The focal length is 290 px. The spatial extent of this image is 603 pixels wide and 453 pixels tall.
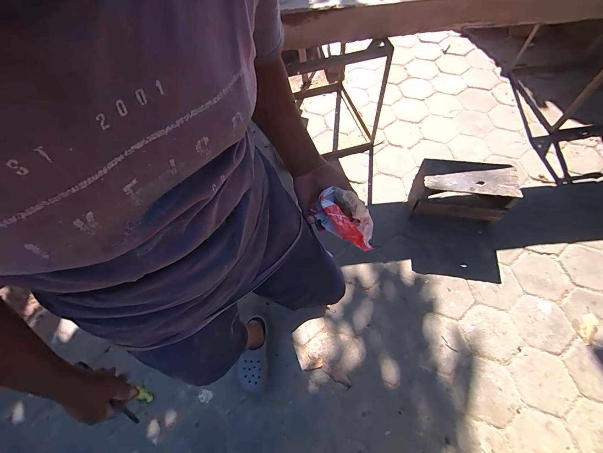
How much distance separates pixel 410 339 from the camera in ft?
3.500

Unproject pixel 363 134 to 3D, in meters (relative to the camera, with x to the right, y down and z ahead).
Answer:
(0.332, -0.493, 1.553)

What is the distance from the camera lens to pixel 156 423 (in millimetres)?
1003

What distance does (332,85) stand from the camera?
1756 millimetres

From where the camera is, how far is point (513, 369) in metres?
1.004

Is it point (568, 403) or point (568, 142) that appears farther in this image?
point (568, 142)

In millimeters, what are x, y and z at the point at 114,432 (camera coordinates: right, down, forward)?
(-635, 701, 989)

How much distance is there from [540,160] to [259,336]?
4.825ft

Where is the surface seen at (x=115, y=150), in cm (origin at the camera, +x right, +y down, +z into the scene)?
(-11.1, -4.5, 17.4)

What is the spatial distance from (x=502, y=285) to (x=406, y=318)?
0.412m

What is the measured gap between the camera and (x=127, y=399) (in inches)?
19.96

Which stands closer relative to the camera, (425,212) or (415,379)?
(415,379)

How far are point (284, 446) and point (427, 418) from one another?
18.75 inches

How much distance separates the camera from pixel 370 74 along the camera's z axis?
5.673 ft

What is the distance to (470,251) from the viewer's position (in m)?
1.204

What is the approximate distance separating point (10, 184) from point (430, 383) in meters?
1.177

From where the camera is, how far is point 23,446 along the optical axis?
3.244ft

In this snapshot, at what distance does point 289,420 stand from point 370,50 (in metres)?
1.414

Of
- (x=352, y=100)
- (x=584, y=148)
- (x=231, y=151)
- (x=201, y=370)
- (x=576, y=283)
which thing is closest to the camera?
(x=231, y=151)

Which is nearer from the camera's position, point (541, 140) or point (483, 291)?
point (483, 291)

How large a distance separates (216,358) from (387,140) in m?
1.330

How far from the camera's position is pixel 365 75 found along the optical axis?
1.732 metres

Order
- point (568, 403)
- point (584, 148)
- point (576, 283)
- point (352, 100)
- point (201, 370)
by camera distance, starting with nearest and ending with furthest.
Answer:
1. point (201, 370)
2. point (568, 403)
3. point (576, 283)
4. point (584, 148)
5. point (352, 100)
